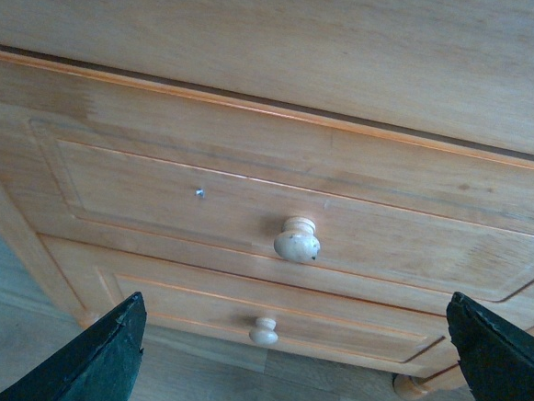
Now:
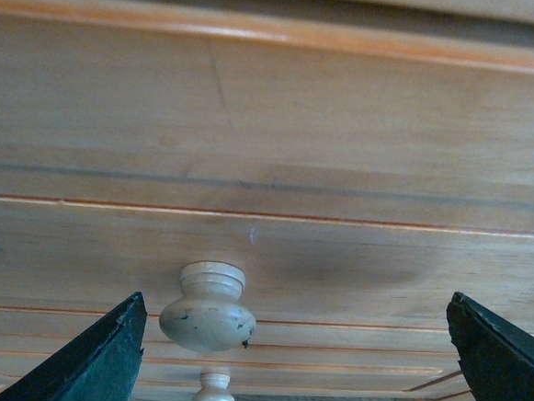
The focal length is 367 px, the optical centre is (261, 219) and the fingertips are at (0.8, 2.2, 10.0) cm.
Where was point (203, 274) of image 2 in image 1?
[296, 222]
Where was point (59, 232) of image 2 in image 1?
[240, 191]
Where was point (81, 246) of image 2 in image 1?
[245, 199]
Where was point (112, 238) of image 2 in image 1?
[261, 198]
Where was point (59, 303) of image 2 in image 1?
[204, 237]
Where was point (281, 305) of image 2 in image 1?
[328, 252]
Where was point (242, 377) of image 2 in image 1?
[283, 325]
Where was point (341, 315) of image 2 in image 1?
[360, 265]
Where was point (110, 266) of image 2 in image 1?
[251, 214]
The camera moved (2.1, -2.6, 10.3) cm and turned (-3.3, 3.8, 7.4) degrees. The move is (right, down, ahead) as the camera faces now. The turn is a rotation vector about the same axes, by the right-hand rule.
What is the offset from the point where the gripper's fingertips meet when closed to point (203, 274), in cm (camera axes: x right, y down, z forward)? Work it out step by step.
Same point in image 1: (296, 222)
Lens distortion: small
With the camera's turn undone = (296, 222) rotated by (3.3, -3.8, -7.4) degrees = (270, 198)
Disparity in y = 198 - 274 = -76 px
Pixels from centre = 198 - 219 = -21 px
Depth = (focal length * move down - pixels from centre * move ahead) / disparity = (367 * (-2.6) - (-21) * 10.3) / (-76) = (-954.2 - (-216.3)) / (-76) = -737.9 / (-76) = 9.7 cm
Right of the camera = (x - centre x) * depth / focal length = (203 - 261) * 9.7 / 367 = -1.5 cm
Down from the camera = (y - centre y) * depth / focal length = (274 - 219) * 9.7 / 367 = 1.5 cm
From the fingertips = (right, down, depth) - fingertips = (-1.5, 1.5, 9.7) - (0.8, 2.2, 10.0) = (-2.3, -0.7, -0.3) cm
Would the fingertips close on that exact spot? maybe
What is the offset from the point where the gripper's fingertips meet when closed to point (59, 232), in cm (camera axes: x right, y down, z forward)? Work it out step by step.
Same point in image 1: (240, 191)
Lens distortion: small
With the camera's turn undone = (240, 191) rotated by (3.3, -3.8, -7.4) degrees = (210, 174)
Disparity in x = 210 - 59 = 151 px
Pixels from centre = 210 - 261 = -51 px
Depth = (focal length * move right - pixels from centre * move ahead) / disparity = (367 * 2.1 - (-51) * 10.3) / 151 = (770.7 - (-525.3)) / 151 = 1296 / 151 = 8.6 cm
Right of the camera = (x - centre x) * depth / focal length = (59 - 261) * 8.6 / 367 = -4.7 cm
Down from the camera = (y - centre y) * depth / focal length = (232 - 219) * 8.6 / 367 = 0.3 cm
From the fingertips = (right, down, depth) - fingertips = (-4.7, 0.3, 8.6) - (0.8, 2.2, 10.0) = (-5.5, -1.9, -1.4) cm
Would the fingertips close on that exact spot? no
